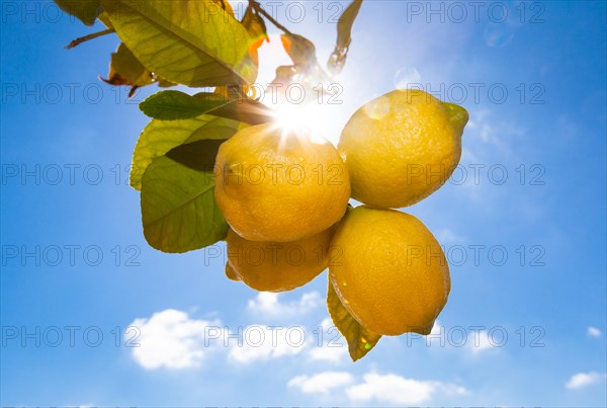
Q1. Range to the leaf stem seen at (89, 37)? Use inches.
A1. 18.6 inches

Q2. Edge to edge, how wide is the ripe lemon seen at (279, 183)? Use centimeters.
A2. 6.2 centimeters

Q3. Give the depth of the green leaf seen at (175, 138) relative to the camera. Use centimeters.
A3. 43.5 centimeters

